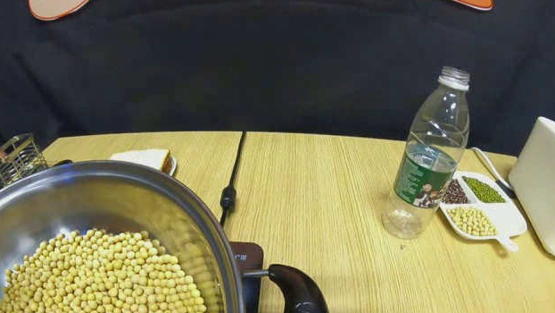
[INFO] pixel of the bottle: (431, 156)
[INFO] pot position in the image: (82, 200)
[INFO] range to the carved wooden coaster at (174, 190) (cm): Can't see any carved wooden coaster
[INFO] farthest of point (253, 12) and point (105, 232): point (253, 12)
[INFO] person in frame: False
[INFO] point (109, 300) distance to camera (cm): 16
